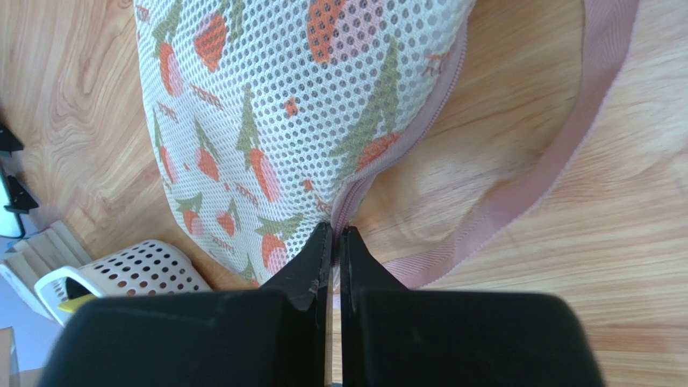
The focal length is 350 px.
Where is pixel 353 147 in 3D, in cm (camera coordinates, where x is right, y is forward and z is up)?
(0.5, 12.4, 1.6)

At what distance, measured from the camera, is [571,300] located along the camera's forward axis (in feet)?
0.542

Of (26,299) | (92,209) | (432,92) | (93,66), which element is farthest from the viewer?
(26,299)

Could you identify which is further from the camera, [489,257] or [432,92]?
[489,257]

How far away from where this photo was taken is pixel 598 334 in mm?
167

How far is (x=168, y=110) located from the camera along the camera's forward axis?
0.198 m

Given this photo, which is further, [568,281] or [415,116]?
[568,281]

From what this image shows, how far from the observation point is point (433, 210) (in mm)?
181

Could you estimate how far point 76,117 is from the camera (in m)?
0.344

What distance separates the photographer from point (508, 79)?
0.134 metres

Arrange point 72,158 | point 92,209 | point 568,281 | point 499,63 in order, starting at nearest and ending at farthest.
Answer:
point 499,63 → point 568,281 → point 72,158 → point 92,209

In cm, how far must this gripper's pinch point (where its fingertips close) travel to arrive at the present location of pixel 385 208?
5.6

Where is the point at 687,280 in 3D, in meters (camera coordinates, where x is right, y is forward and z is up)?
(0.137, 0.136, -0.035)

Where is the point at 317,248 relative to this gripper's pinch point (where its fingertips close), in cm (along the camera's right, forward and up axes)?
(-0.6, -3.8, -0.1)

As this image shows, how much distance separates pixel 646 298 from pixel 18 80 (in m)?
0.554

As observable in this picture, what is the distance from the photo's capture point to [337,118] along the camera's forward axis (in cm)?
12.2

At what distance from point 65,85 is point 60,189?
234 millimetres

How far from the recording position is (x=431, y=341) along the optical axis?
0.031 m

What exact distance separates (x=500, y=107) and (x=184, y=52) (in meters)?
0.142

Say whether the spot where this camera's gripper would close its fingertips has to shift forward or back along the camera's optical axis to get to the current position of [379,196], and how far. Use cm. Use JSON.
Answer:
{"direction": "forward", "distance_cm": 4.6}

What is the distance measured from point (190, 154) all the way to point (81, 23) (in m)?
0.160

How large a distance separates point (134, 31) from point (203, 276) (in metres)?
0.245

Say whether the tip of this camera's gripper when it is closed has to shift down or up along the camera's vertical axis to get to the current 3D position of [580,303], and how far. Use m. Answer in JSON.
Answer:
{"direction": "down", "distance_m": 0.036}

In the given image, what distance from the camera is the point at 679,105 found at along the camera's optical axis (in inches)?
4.40

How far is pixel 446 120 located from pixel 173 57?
0.135 meters

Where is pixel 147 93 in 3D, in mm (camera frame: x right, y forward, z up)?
(-116, 207, 60)

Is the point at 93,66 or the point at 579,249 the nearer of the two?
the point at 579,249
